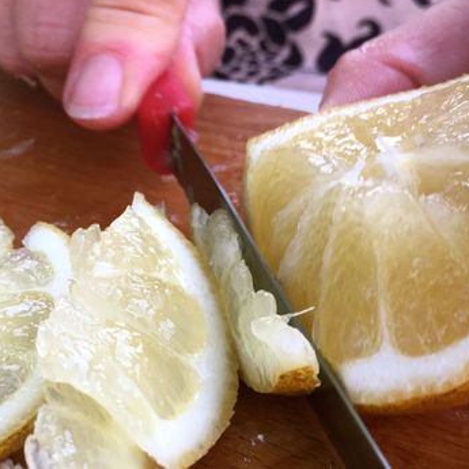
| direct distance the fruit slice at x=405, y=238–the knife handle at x=162, y=120 | 6.8 centimetres. |
| the fruit slice at x=405, y=238 depth | 19.2 centimetres. |
| point-to-point distance the point at x=129, y=286–the point at x=110, y=87 | 5.4 centimetres. |
| estimated 3D distance, the point at x=139, y=351 to the point at x=264, y=348 | 1.7 centimetres. |
